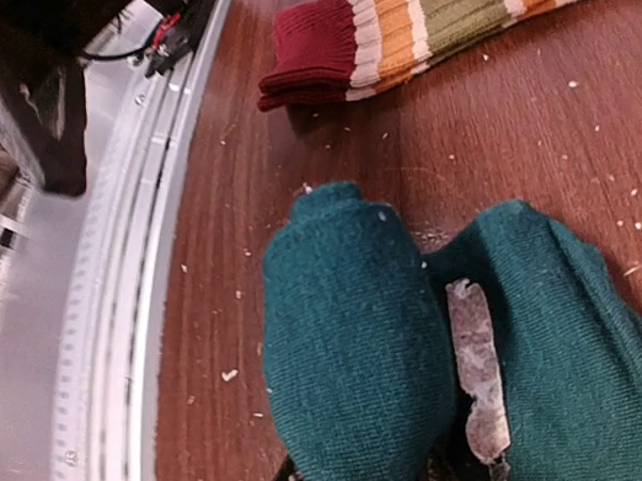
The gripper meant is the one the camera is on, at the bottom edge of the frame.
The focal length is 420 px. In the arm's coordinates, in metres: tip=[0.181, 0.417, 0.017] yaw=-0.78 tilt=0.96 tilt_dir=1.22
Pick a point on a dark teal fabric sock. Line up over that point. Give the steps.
Dark teal fabric sock: pixel (360, 362)
Going straight down, the gripper lands at: (390, 453)
Gap right in the picture ≈ 0.016 m, after correcting for the viewing angle (in raw pixels, the point is left of the landing spot)
Gap up in the picture ≈ 0.020 m
Picture right, in the arm's axes = (cos(yaw), sin(yaw)) = (cos(-0.78), sin(-0.78)) = (0.711, -0.703)
Picture up, in the arm's axes = (-sin(yaw), cos(yaw)) = (0.703, 0.711)
Move = gap right * picture right + gap up * picture up = 0.016 * (0.711, -0.703) + 0.020 * (0.703, 0.711) = (0.025, 0.003) m
Target = tip + move = (0.181, 0.417) + (0.025, 0.003) = (0.206, 0.420) m
Length of the move = sqrt(0.025^2 + 0.003^2) = 0.025 m
Lined up before moving (within 0.02 m)? 0.025 >= 0.02, so no
